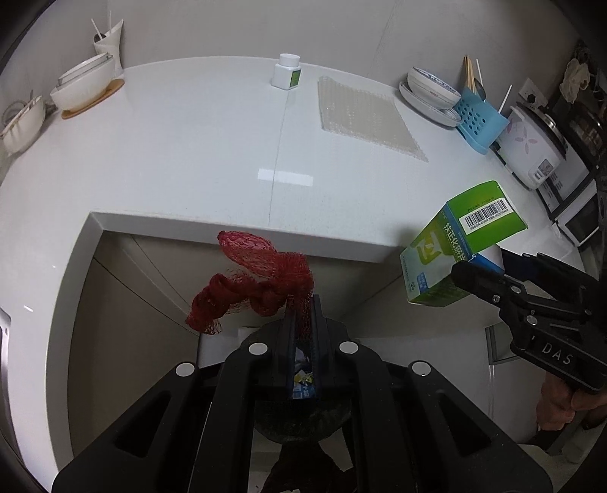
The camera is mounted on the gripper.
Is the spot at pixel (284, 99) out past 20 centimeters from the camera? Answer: yes
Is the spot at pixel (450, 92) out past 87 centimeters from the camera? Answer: no
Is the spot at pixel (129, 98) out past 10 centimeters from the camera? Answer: yes
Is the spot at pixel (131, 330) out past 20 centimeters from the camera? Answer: yes
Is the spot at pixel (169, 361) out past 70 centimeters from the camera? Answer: no
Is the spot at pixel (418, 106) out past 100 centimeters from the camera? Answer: no
